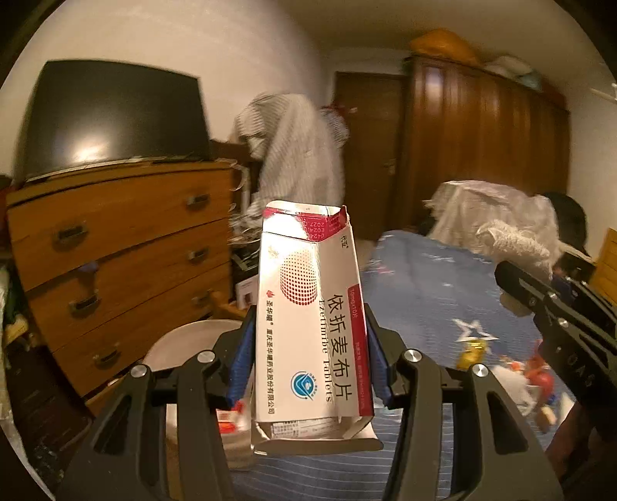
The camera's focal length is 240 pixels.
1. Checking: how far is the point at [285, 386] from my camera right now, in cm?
Looks like 8.8 cm.
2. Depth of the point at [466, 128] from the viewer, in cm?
The point at [466, 128] sits about 153.2 cm away.
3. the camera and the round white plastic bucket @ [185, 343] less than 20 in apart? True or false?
true
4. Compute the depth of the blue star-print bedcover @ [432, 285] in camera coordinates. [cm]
Somewhere near 71.2 cm.
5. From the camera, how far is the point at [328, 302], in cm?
About 11.5 cm.
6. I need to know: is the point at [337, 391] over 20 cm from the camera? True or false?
false
